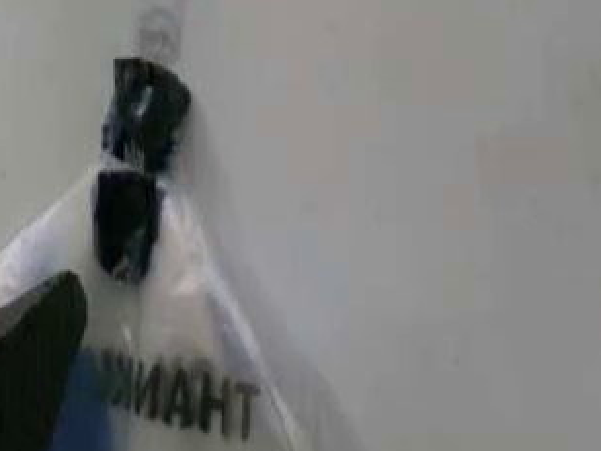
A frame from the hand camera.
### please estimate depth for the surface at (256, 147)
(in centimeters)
roughly 47.7 centimeters

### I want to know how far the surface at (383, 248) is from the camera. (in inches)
roughly 17.8 inches

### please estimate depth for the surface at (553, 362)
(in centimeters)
roughly 42.6 centimeters

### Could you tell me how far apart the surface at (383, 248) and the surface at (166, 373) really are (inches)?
roughly 6.7 inches

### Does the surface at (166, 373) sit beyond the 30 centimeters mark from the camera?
yep

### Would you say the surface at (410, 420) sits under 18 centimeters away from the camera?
nope

